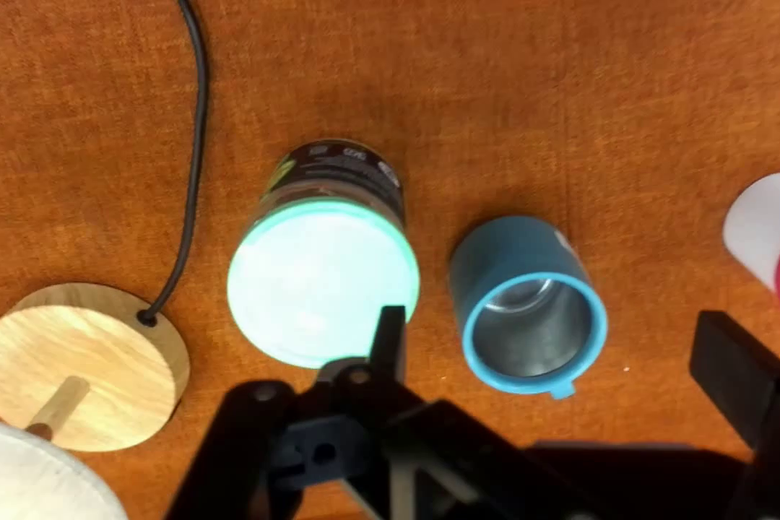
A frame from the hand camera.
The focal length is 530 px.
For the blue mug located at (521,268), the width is 7.9cm.
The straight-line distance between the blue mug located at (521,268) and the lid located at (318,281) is 10.9cm.
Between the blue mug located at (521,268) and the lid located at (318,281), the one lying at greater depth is the blue mug.
